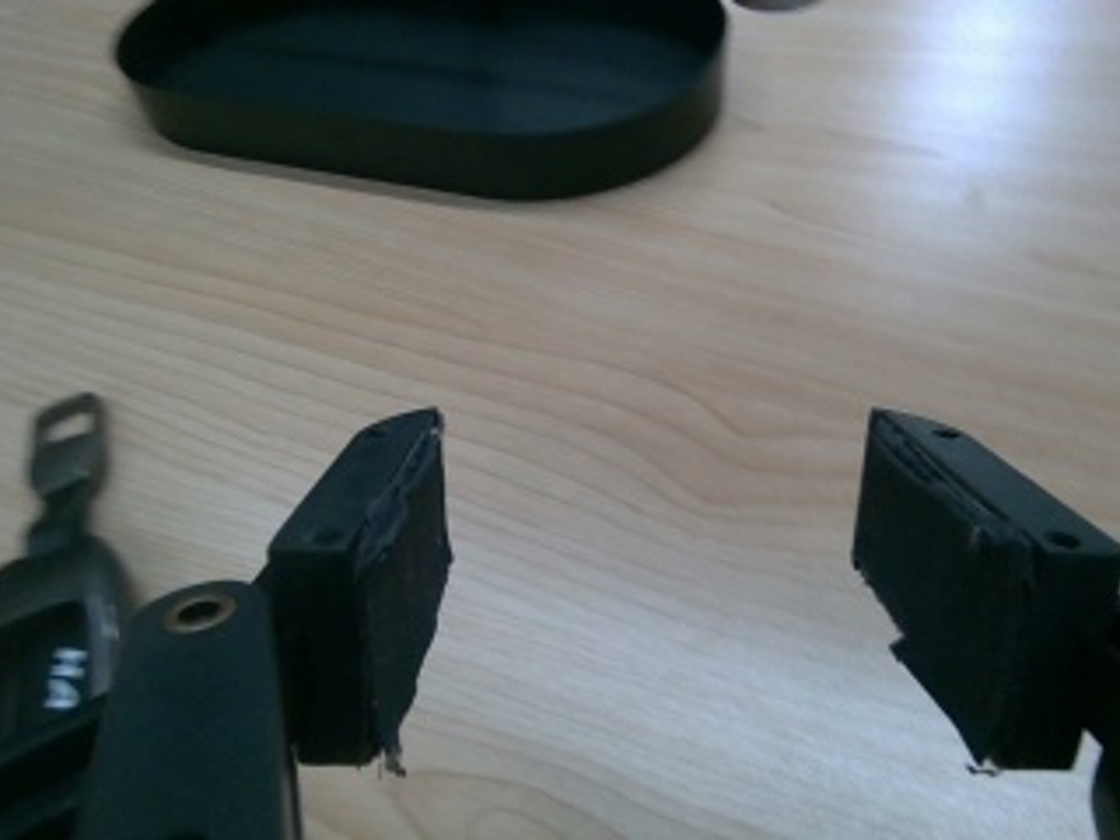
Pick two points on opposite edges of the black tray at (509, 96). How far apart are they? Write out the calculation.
True span ≈ 25.3 cm
Edge pixels: (141, 99), (719, 99)
Span in pixels = 719 - 141 = 578 px
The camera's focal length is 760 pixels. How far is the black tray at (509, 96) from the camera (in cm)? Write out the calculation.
Distance = focal length · true span / span in pixels = 760 · 25.3 / 578 = 33.3 cm
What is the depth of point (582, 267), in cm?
27.2
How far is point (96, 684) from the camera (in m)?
0.171
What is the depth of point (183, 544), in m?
0.213
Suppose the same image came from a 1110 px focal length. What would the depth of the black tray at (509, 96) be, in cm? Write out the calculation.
Distance = focal length · true span / span in pixels = 1110 · 25.3 / 578 = 48.6 cm
